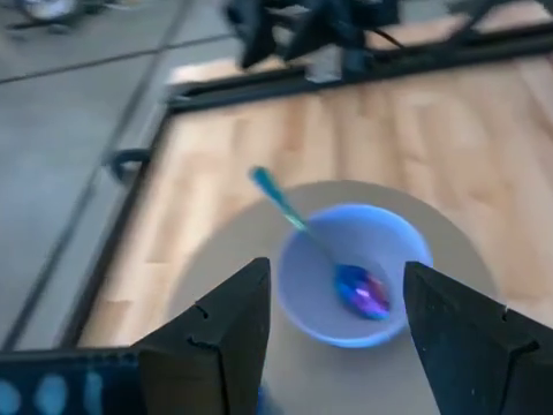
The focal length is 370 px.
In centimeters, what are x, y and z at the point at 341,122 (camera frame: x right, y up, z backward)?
(10.6, 13.7, -59.8)

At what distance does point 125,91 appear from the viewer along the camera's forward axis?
2.636 m

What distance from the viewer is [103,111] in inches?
100.45

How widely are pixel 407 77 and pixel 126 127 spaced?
2080mm

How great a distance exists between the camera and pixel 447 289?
0.270ft

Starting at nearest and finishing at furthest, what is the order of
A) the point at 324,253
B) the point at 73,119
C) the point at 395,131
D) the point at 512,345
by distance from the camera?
1. the point at 512,345
2. the point at 324,253
3. the point at 395,131
4. the point at 73,119

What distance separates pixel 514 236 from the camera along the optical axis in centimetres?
39.9

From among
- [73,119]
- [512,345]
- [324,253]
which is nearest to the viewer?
[512,345]

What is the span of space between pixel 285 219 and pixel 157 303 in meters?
0.194

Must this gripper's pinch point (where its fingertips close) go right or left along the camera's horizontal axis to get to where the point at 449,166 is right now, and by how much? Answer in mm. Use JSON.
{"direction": "right", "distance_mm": 215}

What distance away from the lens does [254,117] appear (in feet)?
2.207

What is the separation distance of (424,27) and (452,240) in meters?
0.472

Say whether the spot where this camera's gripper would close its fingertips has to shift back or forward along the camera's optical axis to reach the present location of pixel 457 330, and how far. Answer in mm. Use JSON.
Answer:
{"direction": "back", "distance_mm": 36}

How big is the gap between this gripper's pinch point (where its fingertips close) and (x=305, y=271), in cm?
29.4

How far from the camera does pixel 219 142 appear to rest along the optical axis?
2.145 feet

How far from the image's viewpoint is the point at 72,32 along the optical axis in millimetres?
3560

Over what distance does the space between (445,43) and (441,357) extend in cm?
63.8

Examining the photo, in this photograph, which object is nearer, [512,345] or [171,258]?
[512,345]

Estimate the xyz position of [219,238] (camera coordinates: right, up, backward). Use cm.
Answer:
(-7.6, -4.2, -51.8)

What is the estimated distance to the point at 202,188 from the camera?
1.941ft

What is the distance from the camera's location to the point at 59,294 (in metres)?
1.661

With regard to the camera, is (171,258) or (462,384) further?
(171,258)

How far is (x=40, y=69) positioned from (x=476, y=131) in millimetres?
3649

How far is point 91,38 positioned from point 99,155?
5.694ft

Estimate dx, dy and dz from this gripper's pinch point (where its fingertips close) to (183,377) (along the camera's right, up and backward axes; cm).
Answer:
(-3.1, -0.2, 5.9)

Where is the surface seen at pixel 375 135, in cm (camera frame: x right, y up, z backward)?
(15.1, 11.0, -56.1)

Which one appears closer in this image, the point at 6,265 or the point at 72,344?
the point at 72,344
